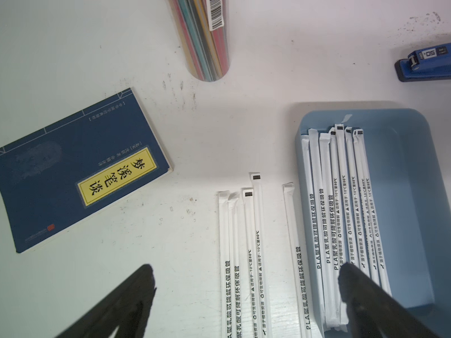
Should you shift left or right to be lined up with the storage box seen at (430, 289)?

right

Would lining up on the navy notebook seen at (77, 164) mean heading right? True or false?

false

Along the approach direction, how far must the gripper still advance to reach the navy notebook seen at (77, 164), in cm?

15.2

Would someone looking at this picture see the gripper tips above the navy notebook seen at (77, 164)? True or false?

false

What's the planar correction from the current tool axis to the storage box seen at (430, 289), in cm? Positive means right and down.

(24.0, 16.4)

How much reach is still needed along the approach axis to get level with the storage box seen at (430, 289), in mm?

94

